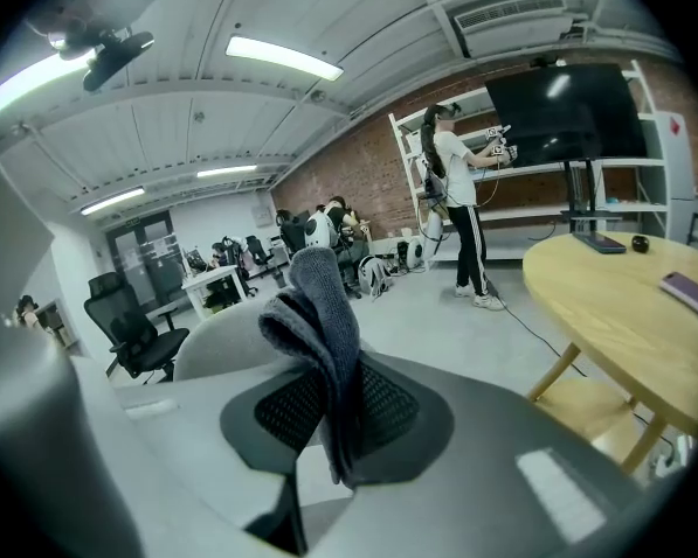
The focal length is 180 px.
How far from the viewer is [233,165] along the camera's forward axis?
2.736m

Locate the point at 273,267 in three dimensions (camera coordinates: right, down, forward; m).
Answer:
(-2.333, -0.324, 5.173)

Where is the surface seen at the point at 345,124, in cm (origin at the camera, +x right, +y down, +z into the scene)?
(-4.3, -268.5, 244.6)

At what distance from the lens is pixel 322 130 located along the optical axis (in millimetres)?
2801

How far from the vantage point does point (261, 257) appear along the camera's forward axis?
4.417 metres

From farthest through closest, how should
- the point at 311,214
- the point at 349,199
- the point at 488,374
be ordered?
the point at 311,214, the point at 349,199, the point at 488,374

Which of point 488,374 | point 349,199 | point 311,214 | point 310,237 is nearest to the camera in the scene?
point 488,374

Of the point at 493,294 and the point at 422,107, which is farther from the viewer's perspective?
the point at 422,107

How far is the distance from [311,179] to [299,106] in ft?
5.584

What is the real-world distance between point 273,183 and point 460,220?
4.987 m

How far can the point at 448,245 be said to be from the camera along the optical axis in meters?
2.329

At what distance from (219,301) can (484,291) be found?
265.1 centimetres

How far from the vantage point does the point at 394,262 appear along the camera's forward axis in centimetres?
257.5

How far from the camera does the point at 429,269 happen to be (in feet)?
7.150

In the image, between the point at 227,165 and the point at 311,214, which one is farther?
the point at 311,214

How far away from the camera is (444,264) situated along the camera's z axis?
7.147 ft

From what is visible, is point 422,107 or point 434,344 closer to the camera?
point 434,344

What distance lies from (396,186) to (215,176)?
12.669ft

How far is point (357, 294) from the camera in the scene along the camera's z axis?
194.8 centimetres

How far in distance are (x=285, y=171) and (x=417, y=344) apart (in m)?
4.722

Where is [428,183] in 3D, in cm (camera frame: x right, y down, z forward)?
(56.9, -66.7, 109.8)

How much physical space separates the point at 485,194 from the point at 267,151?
13.214 ft

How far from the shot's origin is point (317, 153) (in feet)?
10.466
